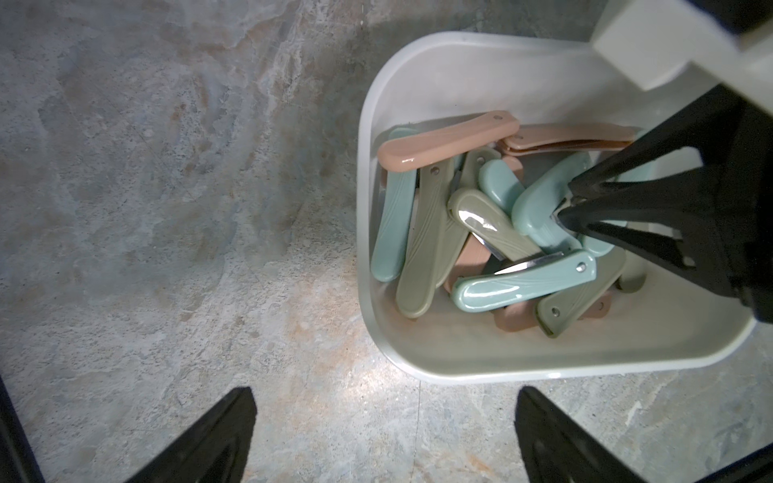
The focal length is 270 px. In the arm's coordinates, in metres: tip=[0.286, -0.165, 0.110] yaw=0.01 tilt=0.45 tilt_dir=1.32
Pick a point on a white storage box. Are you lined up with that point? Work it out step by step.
White storage box: at (669, 326)
Where the gripper would land: (364, 315)
Offset right in the picture ~ 0.205 m
Offset up in the picture ~ -0.005 m
Picture right, in the arm's axes = (cos(yaw), sin(yaw)) = (cos(0.01), sin(0.01)) = (1.000, 0.010)
Picture up, in the arm's axes = (-sin(yaw), cos(yaw)) = (-0.010, 1.000)
Move = offset right * picture right + offset up * picture up = 0.205 * (1.000, 0.010) + (-0.005) * (-0.010, 1.000) = (0.205, -0.003) m
New position = tip + move = (0.286, -0.165) + (0.205, -0.003) = (0.491, -0.168) m
Length of the move = sqrt(0.205**2 + (-0.003)**2) = 0.205 m
Lined up (within 0.02 m)? 0.205 >= 0.02, so no
